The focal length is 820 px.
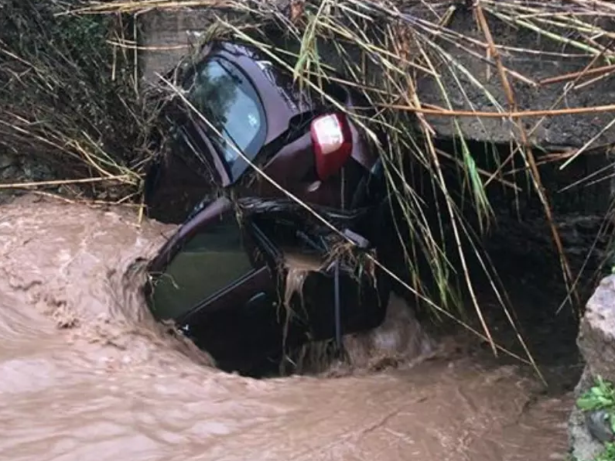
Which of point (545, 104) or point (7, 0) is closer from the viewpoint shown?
point (545, 104)

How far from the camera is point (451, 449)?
3.52 m

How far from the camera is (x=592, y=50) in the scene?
4228mm

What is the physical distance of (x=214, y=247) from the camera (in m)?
4.49

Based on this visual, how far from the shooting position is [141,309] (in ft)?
15.5

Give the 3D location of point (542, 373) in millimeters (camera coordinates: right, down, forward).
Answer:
(1399, 855, 4809)

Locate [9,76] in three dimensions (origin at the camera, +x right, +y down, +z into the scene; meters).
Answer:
(-2.37, -1.23, 6.68)

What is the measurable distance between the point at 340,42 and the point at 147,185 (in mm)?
1667

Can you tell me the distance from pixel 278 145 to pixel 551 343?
2.32 m

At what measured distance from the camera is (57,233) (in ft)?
18.2

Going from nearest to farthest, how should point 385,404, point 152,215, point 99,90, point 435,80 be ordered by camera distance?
point 385,404, point 435,80, point 152,215, point 99,90

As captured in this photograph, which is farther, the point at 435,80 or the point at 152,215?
the point at 152,215

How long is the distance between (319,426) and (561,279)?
3.55 metres

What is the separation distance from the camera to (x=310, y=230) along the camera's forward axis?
4.44 meters

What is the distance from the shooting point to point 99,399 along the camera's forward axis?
12.3ft

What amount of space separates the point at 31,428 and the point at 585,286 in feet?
13.5

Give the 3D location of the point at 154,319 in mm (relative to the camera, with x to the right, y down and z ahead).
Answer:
(-860, 503, 4679)

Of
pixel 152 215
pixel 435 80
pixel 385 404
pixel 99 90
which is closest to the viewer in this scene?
pixel 385 404

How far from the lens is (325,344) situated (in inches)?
182

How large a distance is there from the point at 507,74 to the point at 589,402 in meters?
2.40

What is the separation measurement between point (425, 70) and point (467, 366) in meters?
1.74

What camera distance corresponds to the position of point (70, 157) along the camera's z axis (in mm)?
6706

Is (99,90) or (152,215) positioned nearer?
(152,215)
